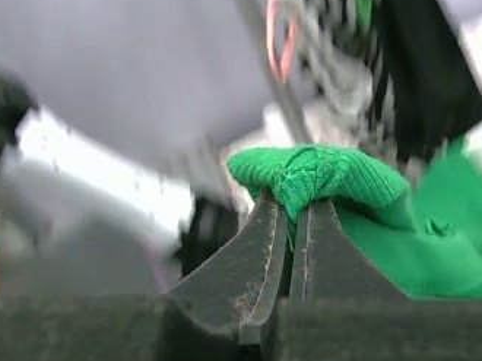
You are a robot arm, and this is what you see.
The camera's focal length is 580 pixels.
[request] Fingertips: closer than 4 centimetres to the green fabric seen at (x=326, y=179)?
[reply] Yes
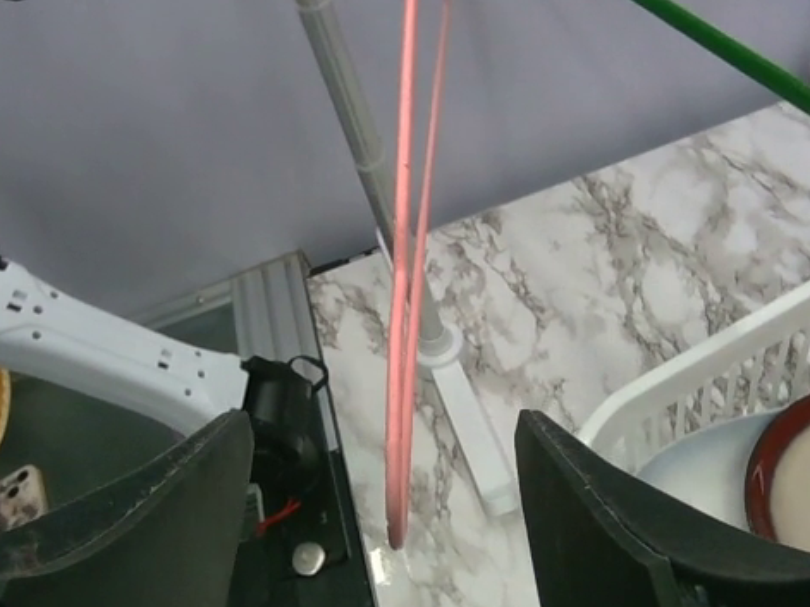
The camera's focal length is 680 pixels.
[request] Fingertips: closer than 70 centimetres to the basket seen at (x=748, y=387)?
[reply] Yes
